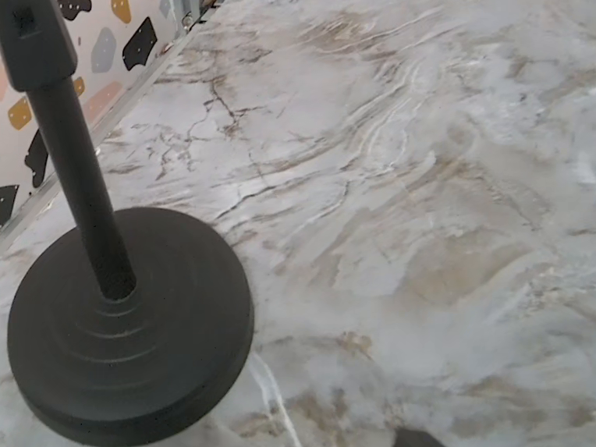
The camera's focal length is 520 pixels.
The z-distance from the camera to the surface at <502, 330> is 24.4 cm.
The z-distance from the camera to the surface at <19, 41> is 13.2 cm.
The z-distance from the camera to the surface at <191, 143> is 33.0 cm.
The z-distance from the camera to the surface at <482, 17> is 41.8 cm.
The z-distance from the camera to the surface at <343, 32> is 41.5 cm.
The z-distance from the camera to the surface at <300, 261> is 26.7 cm.
